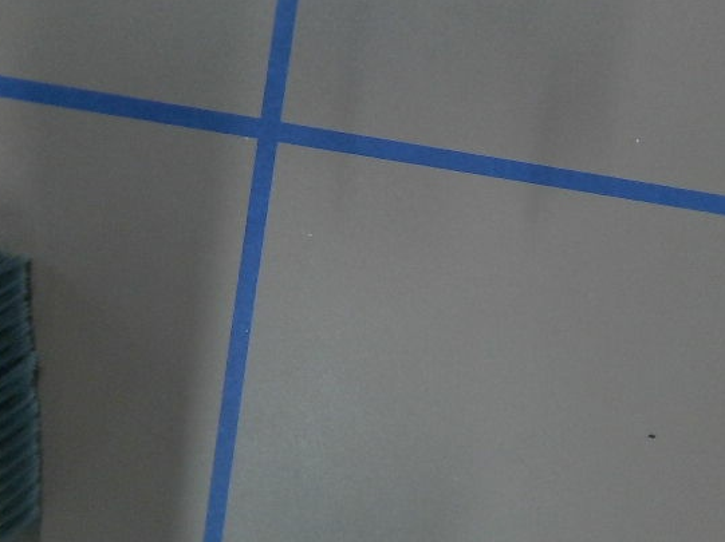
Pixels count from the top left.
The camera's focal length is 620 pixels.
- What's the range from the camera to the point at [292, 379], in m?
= 0.330
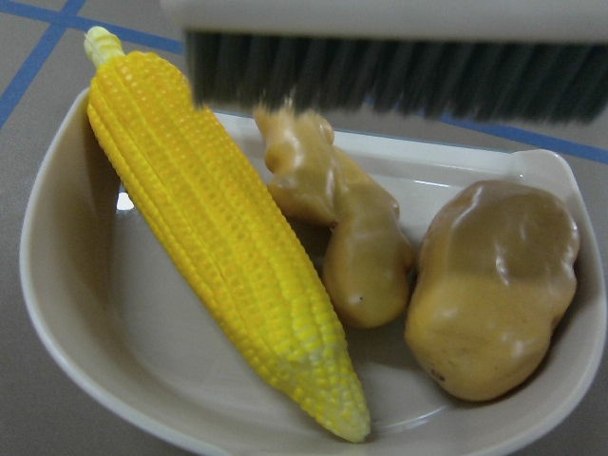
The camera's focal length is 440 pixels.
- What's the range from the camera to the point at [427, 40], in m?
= 0.085
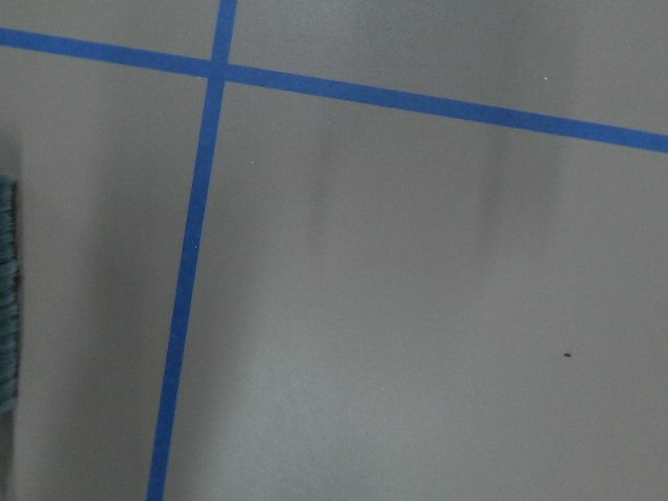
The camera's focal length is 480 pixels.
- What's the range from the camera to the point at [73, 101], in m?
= 0.282
